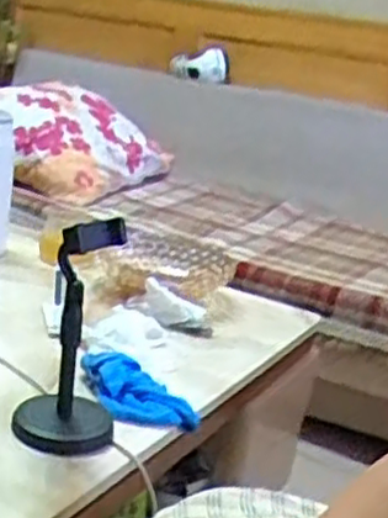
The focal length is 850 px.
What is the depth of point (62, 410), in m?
0.847
